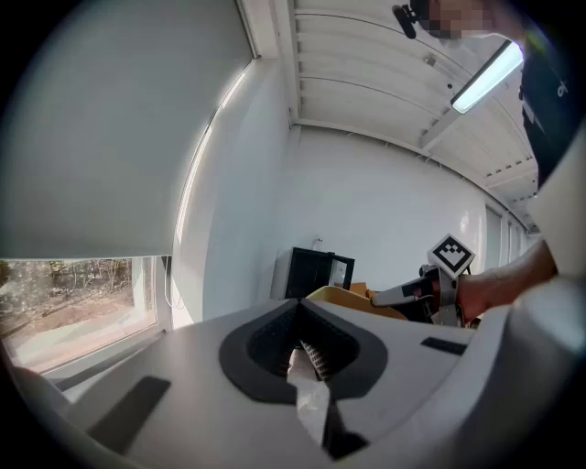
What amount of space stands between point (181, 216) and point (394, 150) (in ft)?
8.77

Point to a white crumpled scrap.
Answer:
(305, 389)

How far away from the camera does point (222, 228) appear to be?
699 millimetres

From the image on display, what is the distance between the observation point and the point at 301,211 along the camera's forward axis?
5.460 ft

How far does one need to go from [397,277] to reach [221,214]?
2045 mm

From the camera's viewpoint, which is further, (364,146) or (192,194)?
(364,146)

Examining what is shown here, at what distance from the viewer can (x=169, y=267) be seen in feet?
1.92

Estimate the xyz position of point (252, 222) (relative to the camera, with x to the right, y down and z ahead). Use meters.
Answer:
(-0.350, -0.088, 1.104)

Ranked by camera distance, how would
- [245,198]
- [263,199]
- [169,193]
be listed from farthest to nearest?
[263,199]
[245,198]
[169,193]

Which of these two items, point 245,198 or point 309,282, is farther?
point 309,282

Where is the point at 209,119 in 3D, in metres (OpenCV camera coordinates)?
(-0.517, -0.685, 0.615)

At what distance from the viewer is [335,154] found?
5.639 feet

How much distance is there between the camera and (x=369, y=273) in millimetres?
1552

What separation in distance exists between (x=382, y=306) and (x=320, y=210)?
1.53m

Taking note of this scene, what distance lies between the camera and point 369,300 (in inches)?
8.09

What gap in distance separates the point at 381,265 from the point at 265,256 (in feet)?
4.72

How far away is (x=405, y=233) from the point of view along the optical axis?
5.152ft

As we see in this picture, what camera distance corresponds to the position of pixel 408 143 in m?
1.54
